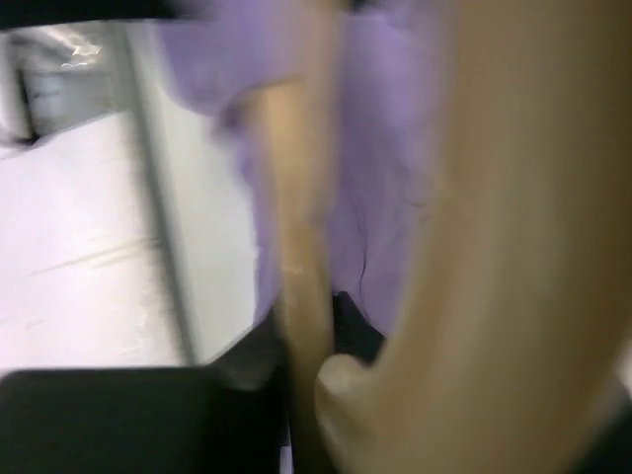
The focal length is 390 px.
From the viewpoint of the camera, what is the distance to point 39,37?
1.183 feet

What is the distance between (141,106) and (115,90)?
0.099 feet

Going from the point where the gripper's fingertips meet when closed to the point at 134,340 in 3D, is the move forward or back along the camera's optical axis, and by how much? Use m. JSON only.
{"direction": "forward", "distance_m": 0.202}

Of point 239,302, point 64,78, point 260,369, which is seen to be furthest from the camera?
point 64,78

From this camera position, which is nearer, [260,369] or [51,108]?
[260,369]

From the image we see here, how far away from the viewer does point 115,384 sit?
0.110ft

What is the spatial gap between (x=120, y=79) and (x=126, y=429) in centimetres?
40.6

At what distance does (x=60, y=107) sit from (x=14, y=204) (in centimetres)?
10.8

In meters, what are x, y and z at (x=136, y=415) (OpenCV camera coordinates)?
(-0.015, 0.015, 0.032)

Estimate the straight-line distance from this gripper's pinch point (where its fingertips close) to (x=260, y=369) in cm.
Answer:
7.3

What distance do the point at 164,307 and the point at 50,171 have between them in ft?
0.580

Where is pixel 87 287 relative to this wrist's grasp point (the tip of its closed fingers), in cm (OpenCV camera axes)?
(-21.7, 2.2, 21.3)

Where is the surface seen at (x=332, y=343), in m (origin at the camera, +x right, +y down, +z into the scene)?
(0.003, 0.027, 0.101)

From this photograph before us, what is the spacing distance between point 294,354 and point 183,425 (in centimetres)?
6.6

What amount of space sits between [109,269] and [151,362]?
95 mm

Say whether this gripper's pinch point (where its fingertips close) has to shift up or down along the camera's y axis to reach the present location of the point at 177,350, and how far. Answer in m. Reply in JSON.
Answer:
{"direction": "down", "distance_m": 0.076}

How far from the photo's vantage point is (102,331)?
0.358 metres

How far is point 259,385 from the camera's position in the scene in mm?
63

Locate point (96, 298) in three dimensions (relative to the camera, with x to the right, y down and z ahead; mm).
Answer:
(-210, 55, 360)

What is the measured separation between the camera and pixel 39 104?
37.2cm

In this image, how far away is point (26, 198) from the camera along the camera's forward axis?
1.239 feet

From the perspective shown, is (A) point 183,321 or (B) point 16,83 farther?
(B) point 16,83

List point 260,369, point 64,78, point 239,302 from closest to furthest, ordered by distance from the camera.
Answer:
1. point 260,369
2. point 239,302
3. point 64,78

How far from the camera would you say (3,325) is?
15.07 inches

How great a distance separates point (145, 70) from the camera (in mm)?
358

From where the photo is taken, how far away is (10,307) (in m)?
0.381

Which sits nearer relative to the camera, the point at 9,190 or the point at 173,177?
the point at 173,177
